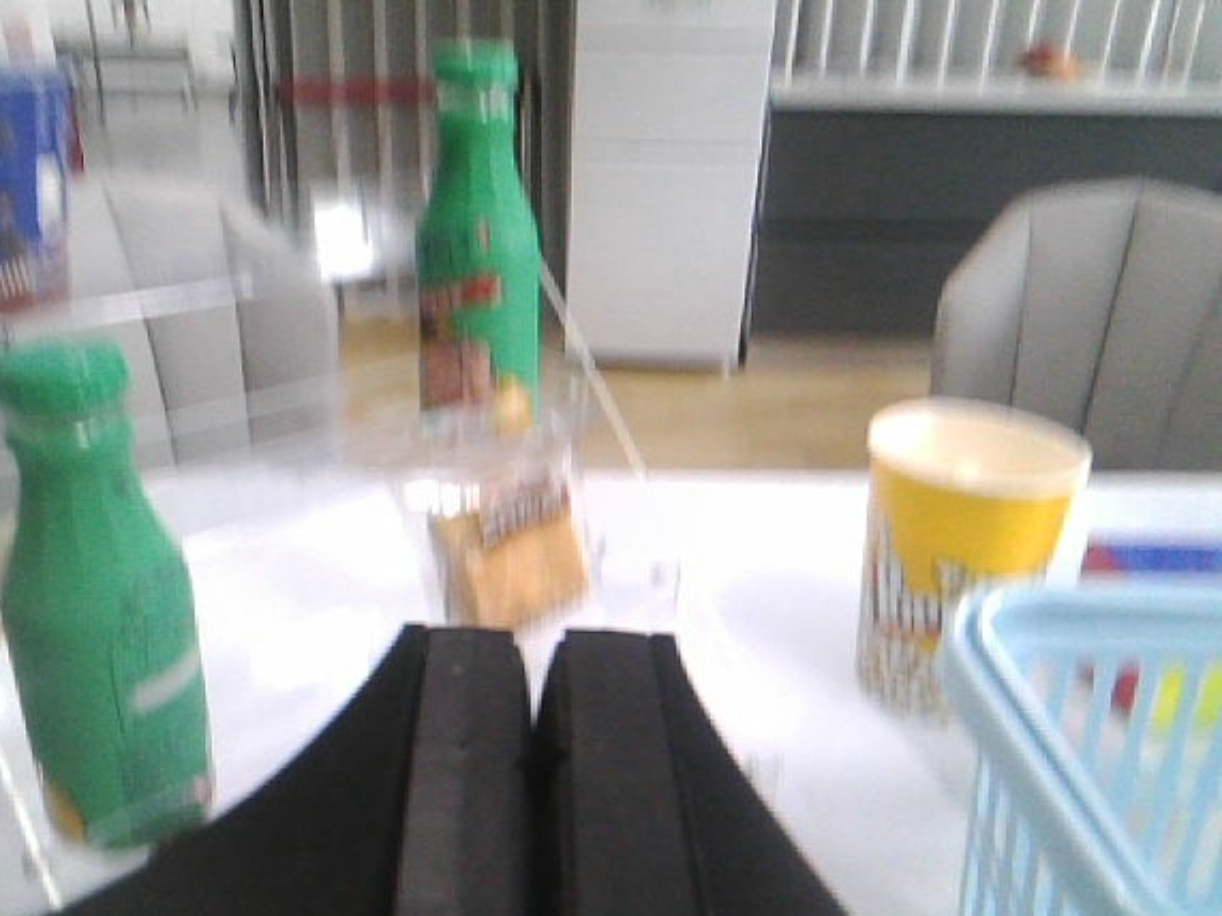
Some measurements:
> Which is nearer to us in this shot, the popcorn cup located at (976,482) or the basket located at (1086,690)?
The basket.
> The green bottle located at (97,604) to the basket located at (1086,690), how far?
About 399 mm.
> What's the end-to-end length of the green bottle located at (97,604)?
About 190 mm.
